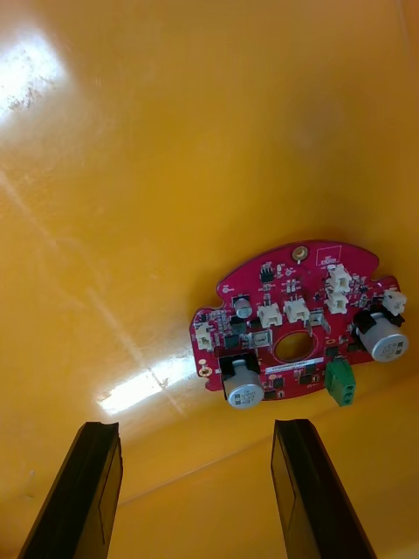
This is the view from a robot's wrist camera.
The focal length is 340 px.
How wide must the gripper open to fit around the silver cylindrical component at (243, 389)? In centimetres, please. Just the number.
1.5
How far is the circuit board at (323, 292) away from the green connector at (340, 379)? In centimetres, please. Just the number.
4.6
